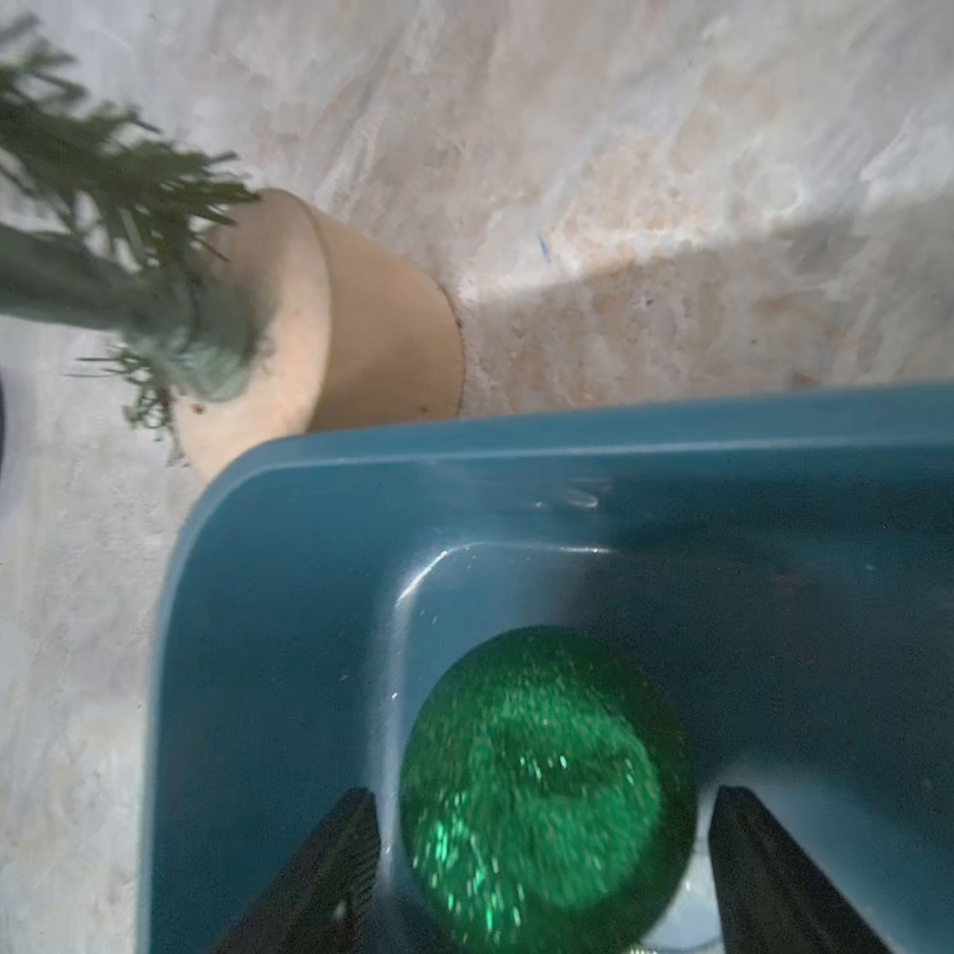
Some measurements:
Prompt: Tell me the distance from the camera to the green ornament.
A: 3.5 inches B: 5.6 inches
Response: A: 3.5 inches

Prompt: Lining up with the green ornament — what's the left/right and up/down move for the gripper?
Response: 0.0 inches to the left and 0.5 inches up

